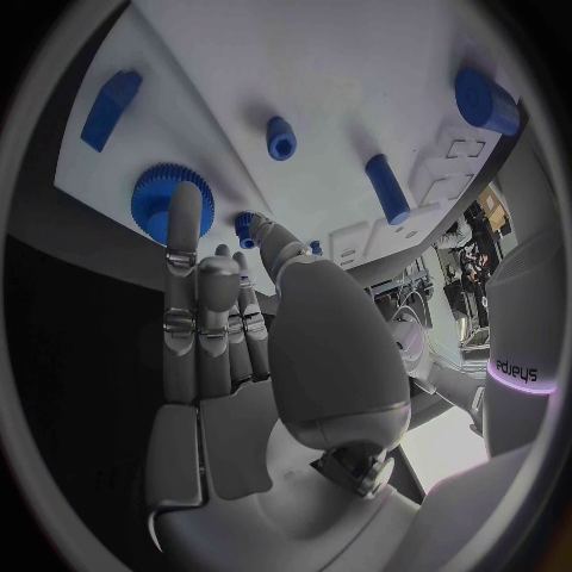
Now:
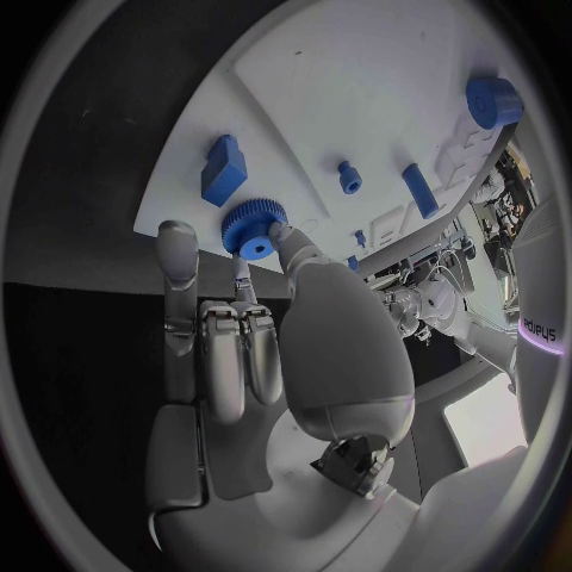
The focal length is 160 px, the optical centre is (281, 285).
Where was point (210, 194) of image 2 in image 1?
[89, 134]
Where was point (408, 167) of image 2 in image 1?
[372, 158]
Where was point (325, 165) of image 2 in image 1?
[248, 117]
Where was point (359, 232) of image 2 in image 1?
[315, 244]
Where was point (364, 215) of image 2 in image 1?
[319, 222]
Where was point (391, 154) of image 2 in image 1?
[350, 127]
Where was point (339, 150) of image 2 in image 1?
[265, 99]
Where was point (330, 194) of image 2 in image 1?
[263, 171]
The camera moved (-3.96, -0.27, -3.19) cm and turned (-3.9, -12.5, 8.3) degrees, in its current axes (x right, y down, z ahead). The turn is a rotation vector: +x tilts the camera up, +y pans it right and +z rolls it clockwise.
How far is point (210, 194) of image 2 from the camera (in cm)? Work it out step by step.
In image 1: (89, 134)
Lens distortion: too large to triangulate
Depth by eye ~ 6.8 cm
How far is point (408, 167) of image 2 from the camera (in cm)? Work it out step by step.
In image 1: (372, 158)
Lens distortion: too large to triangulate
Depth by eye ~ 9.6 cm
